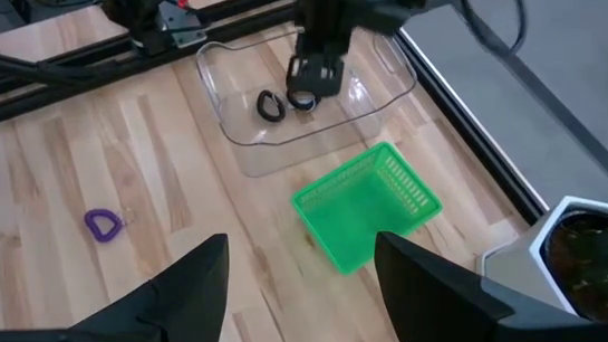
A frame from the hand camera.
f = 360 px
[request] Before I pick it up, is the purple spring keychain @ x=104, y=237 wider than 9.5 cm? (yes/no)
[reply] no
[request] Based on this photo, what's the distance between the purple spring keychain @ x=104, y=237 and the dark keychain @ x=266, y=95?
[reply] 31.0 cm
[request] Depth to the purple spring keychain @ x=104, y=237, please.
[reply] 47.7 cm
